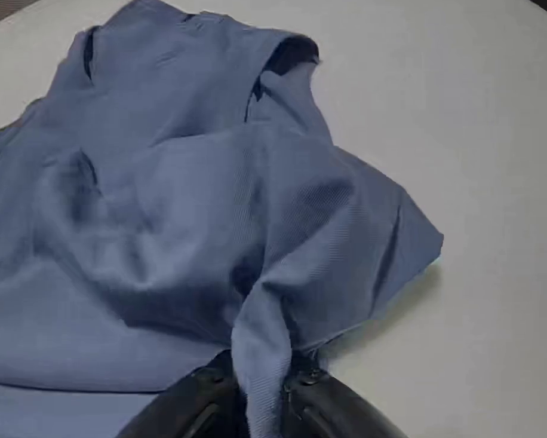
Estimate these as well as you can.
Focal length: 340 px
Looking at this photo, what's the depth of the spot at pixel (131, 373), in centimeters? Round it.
13 cm

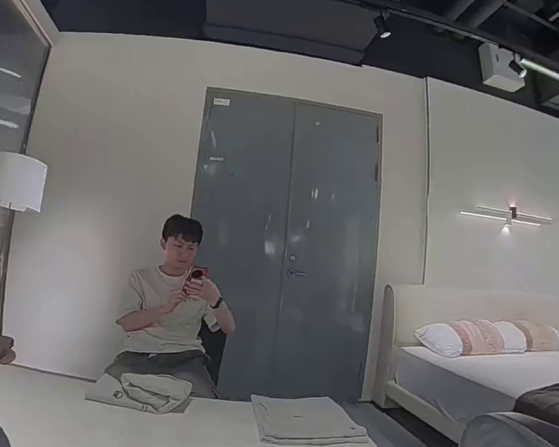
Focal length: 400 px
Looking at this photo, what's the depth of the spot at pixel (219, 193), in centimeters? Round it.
291 cm

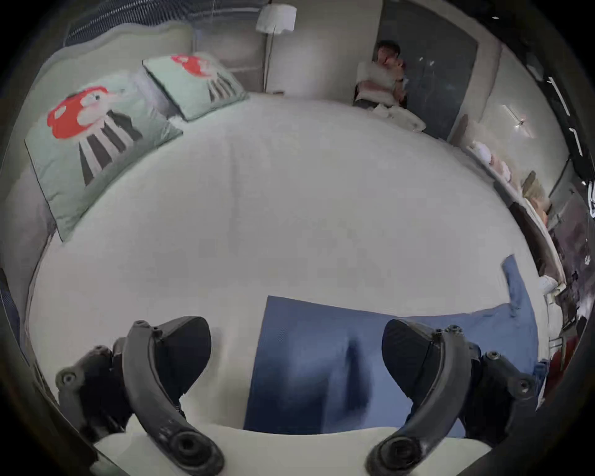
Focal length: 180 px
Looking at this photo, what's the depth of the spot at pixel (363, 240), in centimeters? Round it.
20 cm

